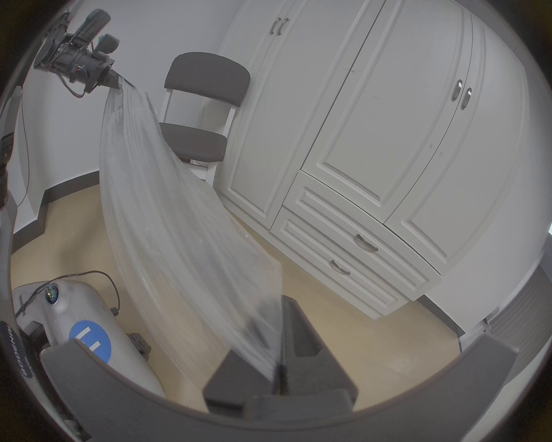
- viewer distance to the spot at (347, 205): 54.1 cm.
- viewer distance to the spot at (299, 111): 50.9 cm.
- viewer distance to the spot at (377, 266): 54.6 cm.
- viewer distance to the spot at (357, 189): 51.0 cm.
